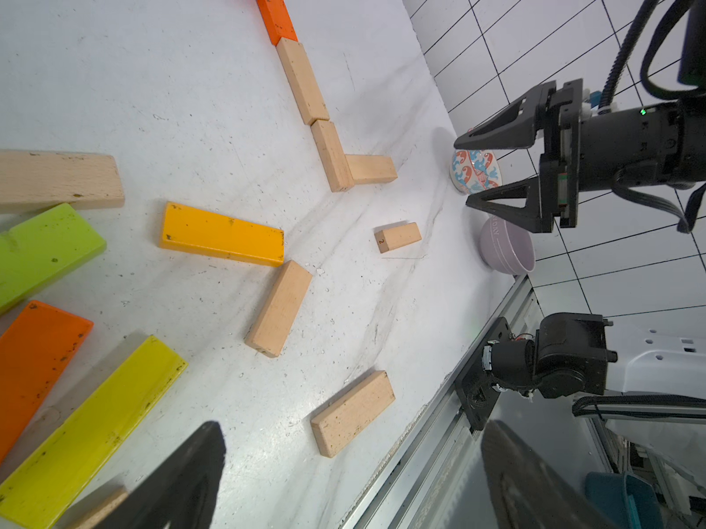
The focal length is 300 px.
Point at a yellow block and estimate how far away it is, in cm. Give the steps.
Pixel: (41, 489)
Edge pixels: (68, 417), (108, 458)
Apparent size = √((108 - 68)² + (458 - 417)²) = 57 px
True size ≈ 2.8 cm
Depth = focal length · true size / apparent size = 300 · 2.8 / 57 = 14.7 cm
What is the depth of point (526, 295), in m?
0.63
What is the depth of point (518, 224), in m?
0.29
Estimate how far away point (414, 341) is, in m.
0.36
